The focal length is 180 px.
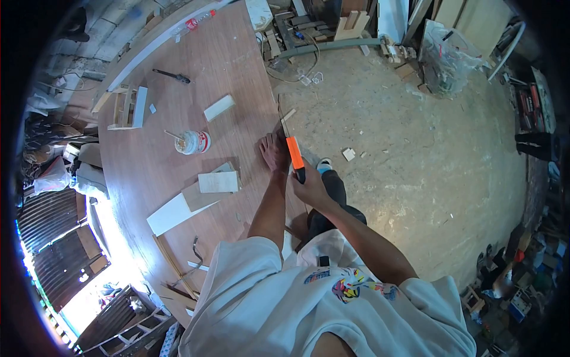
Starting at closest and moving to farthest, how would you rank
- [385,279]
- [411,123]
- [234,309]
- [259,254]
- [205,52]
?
[234,309], [259,254], [385,279], [205,52], [411,123]

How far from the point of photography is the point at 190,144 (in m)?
0.497

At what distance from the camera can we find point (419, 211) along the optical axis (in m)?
1.410

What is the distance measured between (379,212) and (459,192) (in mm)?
1051

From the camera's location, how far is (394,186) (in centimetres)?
135.7

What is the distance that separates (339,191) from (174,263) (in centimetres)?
92.8

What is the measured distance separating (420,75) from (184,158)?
183.4cm

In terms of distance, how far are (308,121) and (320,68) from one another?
0.456 m

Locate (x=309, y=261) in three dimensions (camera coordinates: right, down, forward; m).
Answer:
(0.039, 0.208, 0.469)

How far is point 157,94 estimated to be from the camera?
0.587 metres

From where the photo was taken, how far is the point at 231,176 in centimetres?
58.1

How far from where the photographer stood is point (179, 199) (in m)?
0.656

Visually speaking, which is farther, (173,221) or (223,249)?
(173,221)

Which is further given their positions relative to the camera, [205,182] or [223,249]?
[205,182]

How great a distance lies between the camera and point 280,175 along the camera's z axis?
52.9cm

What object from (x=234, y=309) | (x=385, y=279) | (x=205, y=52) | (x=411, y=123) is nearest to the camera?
(x=234, y=309)

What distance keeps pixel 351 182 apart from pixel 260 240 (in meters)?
1.173

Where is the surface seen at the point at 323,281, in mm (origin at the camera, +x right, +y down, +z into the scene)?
(47, 160, 270)

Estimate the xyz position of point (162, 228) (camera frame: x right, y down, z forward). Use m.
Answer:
(-0.637, 0.209, 0.691)

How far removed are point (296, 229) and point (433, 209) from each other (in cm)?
154.5

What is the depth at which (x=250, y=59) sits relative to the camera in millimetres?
534

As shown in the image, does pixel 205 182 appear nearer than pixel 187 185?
Yes

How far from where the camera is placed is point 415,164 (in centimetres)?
131.2
